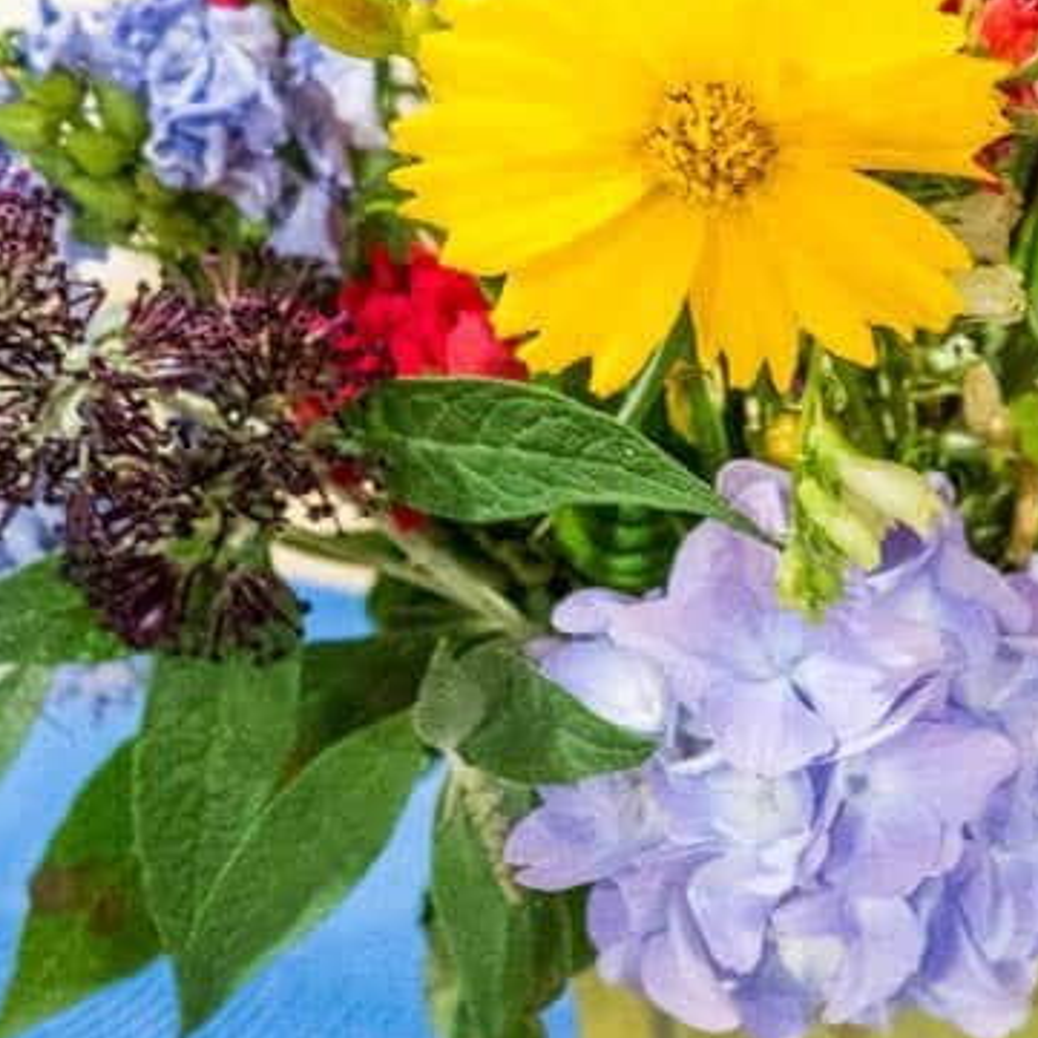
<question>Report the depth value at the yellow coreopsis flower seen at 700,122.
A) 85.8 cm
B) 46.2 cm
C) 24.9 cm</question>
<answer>B) 46.2 cm</answer>
